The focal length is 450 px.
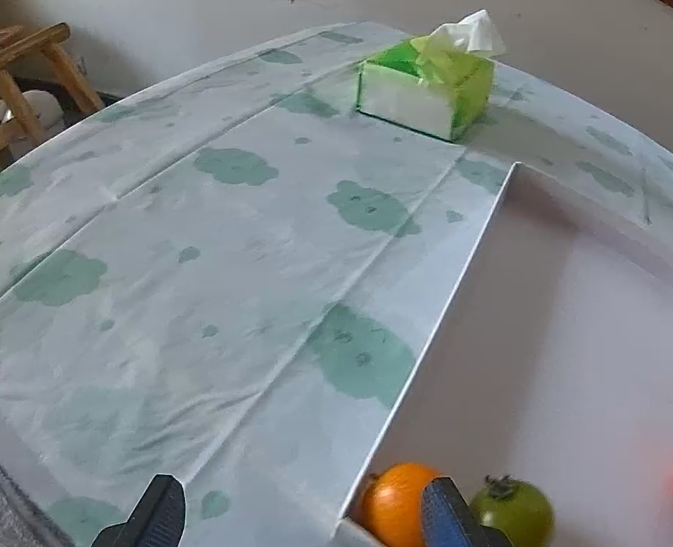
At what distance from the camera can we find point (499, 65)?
0.594m

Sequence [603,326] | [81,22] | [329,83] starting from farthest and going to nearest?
[81,22] → [329,83] → [603,326]

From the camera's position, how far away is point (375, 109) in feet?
1.287

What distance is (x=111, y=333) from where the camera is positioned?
20.8 cm

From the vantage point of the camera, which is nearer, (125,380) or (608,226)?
(125,380)

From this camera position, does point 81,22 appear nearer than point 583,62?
No

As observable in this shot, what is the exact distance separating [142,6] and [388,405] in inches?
59.86

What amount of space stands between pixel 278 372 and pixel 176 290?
7.6cm

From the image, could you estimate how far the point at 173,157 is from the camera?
32.5 cm

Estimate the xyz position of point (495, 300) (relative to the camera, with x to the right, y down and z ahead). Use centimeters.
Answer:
(9.0, 1.3, 24.5)

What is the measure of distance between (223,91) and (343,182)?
19.7cm

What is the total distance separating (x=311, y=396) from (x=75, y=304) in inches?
5.51

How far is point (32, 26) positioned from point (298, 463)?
2.360 meters

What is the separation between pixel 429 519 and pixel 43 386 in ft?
0.612

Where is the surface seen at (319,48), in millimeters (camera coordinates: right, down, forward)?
(-17, -297, 539)

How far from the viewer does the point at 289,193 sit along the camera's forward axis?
300mm

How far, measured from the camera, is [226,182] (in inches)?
12.00

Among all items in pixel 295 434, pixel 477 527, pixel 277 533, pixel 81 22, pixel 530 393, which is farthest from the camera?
pixel 81 22

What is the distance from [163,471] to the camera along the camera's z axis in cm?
16.2

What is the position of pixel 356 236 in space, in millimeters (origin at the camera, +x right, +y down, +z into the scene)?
(12, -23, 275)

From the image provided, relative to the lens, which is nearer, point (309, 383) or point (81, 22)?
point (309, 383)

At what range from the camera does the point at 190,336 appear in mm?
211

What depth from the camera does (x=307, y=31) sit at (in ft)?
1.978
